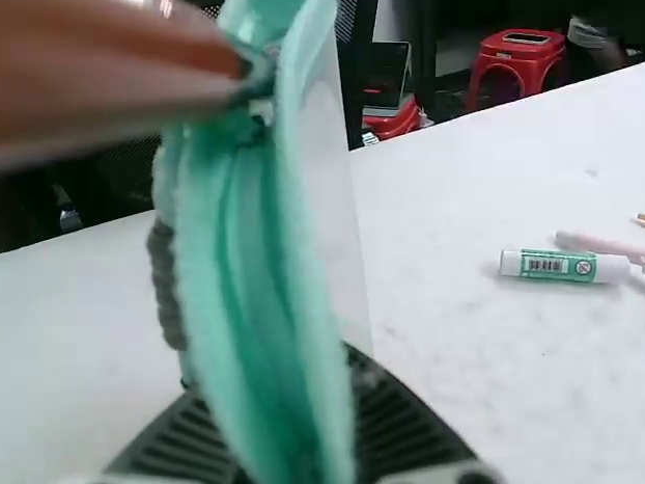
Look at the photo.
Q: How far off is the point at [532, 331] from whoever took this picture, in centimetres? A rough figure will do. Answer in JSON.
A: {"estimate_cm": 29}
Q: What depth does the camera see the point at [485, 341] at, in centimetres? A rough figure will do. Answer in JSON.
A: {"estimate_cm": 29}
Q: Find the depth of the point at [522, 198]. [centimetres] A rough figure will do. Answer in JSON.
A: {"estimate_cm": 40}
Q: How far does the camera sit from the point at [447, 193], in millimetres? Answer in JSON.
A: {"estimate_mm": 423}
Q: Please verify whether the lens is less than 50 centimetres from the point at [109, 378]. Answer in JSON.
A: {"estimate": true}
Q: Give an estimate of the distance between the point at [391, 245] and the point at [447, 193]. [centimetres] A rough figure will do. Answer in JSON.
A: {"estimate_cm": 9}
